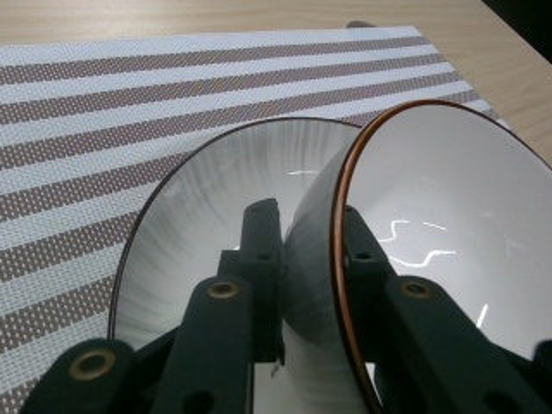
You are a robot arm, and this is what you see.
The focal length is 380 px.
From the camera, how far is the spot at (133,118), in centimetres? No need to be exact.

Somewhere near 18 centimetres.

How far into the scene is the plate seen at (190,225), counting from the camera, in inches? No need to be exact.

It's about 6 inches away.

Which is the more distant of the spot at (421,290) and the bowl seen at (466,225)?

It would be the bowl seen at (466,225).

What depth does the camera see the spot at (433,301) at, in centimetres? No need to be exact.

Approximately 7 centimetres.

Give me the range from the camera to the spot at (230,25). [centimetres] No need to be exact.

Maybe 24 centimetres.

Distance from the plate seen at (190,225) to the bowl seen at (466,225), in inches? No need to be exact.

About 5 inches, straight-line.

